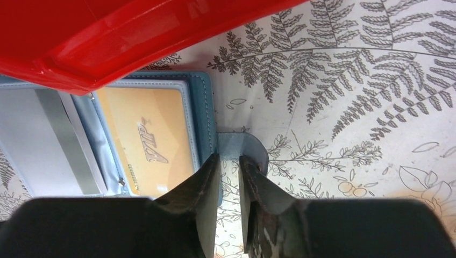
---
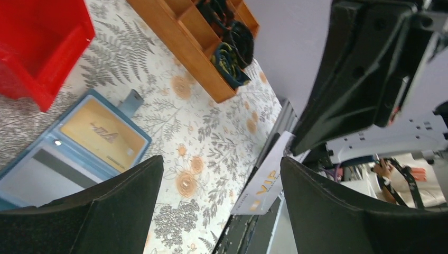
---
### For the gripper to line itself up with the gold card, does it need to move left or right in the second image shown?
left

